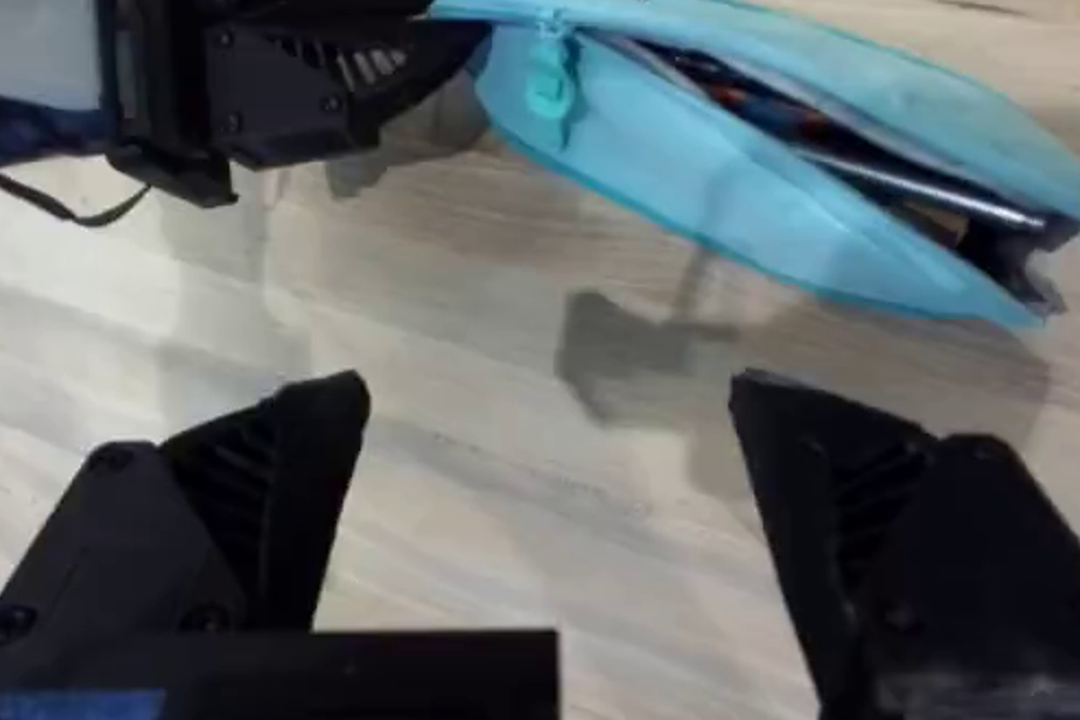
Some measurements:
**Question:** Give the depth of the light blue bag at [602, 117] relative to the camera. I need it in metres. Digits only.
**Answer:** 0.283

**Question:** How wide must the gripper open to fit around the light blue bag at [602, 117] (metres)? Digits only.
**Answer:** 0.084

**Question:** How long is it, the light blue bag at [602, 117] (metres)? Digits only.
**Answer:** 0.200

